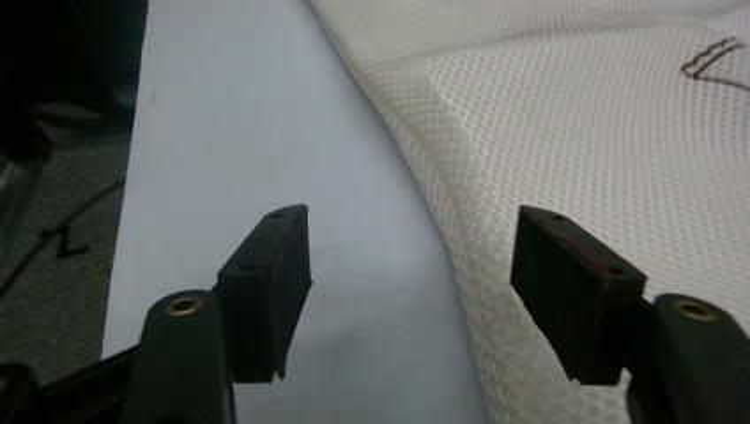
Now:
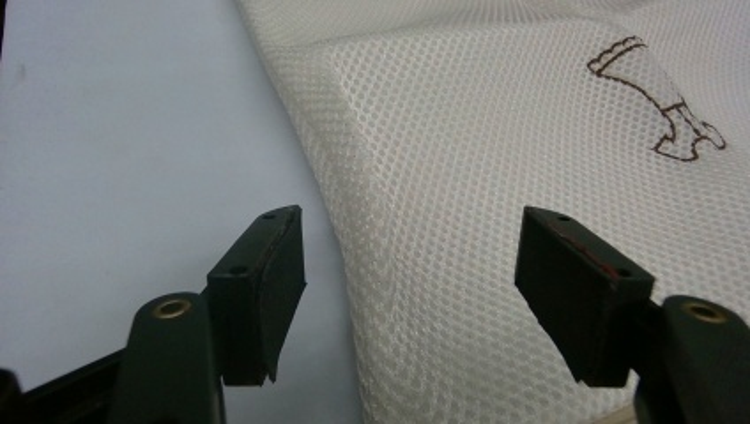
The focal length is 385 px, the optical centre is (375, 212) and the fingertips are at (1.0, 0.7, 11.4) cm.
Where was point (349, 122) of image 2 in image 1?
[451, 120]
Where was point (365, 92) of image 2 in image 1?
[460, 97]
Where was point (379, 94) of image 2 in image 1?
[473, 99]
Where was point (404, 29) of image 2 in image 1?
[493, 41]
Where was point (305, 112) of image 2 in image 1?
[403, 116]
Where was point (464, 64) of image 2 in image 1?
[554, 70]
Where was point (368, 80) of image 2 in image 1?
[462, 86]
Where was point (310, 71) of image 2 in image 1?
[408, 79]
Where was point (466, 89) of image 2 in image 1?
[557, 93]
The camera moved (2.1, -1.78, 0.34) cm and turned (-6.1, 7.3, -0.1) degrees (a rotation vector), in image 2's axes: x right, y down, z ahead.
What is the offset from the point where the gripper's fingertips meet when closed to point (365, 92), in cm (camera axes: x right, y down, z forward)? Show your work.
Same point in image 1: (460, 97)
Lens distortion: small
With the camera's turn undone = (460, 97) rotated by (6.1, -7.3, 0.1) degrees = (412, 54)
Disparity in x = 412 - 365 = 47 px
Pixels from centre = 412 - 375 = 37 px
Depth = (focal length · move right - pixels from centre · move ahead) / disparity = (385 · 2.1 - 37 · 0.34) / 47 = (808.5 - 12.58) / 47 = 795.92 / 47 = 16.9 cm
Right of the camera = (x - centre x) · depth / focal length = (365 - 375) · 16.9 / 385 = -0.4 cm
Down from the camera = (y - centre y) · depth / focal length = (92 - 212) · 16.9 / 385 = -5.3 cm
From the fingertips = (right, down, depth) - fingertips = (-0.4, -5.3, 16.9) - (1.0, 0.7, 11.4) = (-1.4, -6.0, 5.5) cm
Would the fingertips close on that exact spot? no
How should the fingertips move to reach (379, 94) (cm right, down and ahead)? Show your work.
Same point in image 1: (473, 99)
Lens distortion: small
With the camera's turn undone = (473, 99) rotated by (6.1, -7.3, 0.1) degrees = (425, 56)
Disparity in x = 425 - 379 = 46 px
Pixels from centre = 425 - 375 = 50 px
Depth = (focal length · move right - pixels from centre · move ahead) / disparity = (385 · 2.1 - 50 · 0.34) / 46 = (808.5 - 17) / 46 = 791.5 / 46 = 17.2 cm
Right of the camera = (x - centre x) · depth / focal length = (379 - 375) · 17.2 / 385 = 0.2 cm
Down from the camera = (y - centre y) · depth / focal length = (94 - 212) · 17.2 / 385 = -5.3 cm
From the fingertips = (right, down, depth) - fingertips = (0.2, -5.3, 17.2) - (1.0, 0.7, 11.4) = (-0.8, -6.0, 5.8) cm
Would the fingertips close on that exact spot? no
